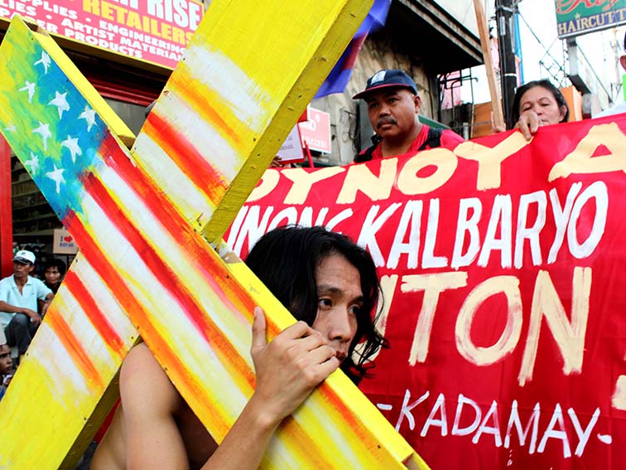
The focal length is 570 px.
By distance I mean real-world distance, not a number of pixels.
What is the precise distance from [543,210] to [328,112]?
21.6 feet

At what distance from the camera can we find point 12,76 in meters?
1.17

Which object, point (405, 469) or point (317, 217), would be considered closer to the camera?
point (405, 469)

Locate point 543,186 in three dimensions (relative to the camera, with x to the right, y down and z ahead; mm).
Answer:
(839, -175, 2074)

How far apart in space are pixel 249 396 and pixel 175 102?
0.49 meters

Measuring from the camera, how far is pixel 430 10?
9.42 metres

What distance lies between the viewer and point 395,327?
83.7 inches

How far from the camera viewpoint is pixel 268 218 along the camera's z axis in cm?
276

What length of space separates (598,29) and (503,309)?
10079 mm

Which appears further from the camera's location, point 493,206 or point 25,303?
point 25,303

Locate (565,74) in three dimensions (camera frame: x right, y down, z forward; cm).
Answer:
(768, -488, 1731)

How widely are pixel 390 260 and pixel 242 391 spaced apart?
1.47 metres

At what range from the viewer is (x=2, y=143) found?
4.66 m

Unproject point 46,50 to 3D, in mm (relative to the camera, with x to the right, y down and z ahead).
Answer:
(-520, -359, 1113)

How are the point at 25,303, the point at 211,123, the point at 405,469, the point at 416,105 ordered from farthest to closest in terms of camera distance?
1. the point at 25,303
2. the point at 416,105
3. the point at 211,123
4. the point at 405,469

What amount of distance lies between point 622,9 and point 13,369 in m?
10.9

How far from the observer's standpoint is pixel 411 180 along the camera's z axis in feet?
7.94

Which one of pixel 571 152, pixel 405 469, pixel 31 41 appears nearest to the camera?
pixel 405 469

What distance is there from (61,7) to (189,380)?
466 centimetres

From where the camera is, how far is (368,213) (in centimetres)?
245

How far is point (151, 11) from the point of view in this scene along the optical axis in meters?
5.36

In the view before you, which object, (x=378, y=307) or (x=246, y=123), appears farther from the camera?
(x=378, y=307)

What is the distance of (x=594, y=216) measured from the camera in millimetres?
1898
